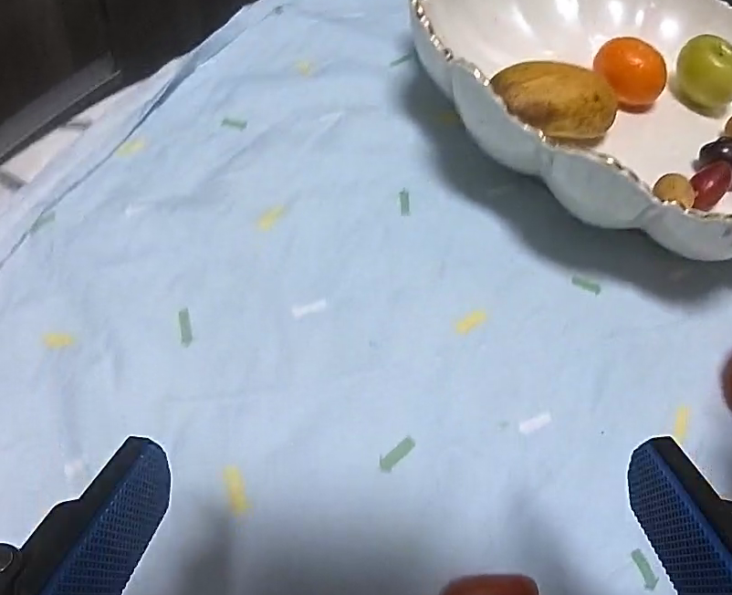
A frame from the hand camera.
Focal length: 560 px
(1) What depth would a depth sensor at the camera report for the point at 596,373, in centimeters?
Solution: about 20.5 centimetres
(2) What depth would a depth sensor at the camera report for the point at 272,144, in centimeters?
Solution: about 27.1 centimetres
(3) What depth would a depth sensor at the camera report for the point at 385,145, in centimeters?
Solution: about 27.5 centimetres
